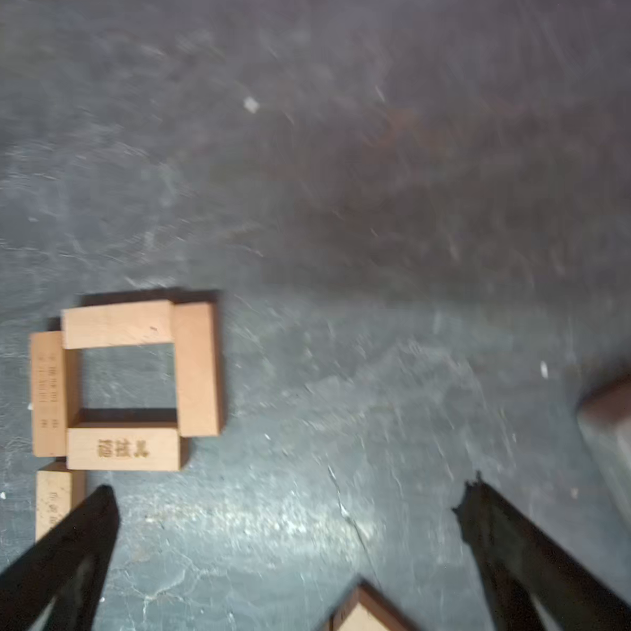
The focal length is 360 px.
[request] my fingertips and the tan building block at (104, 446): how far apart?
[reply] roughly 17.5 cm
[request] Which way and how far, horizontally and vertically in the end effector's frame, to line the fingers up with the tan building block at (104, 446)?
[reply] 11.6 cm to the left / 8.5 cm down
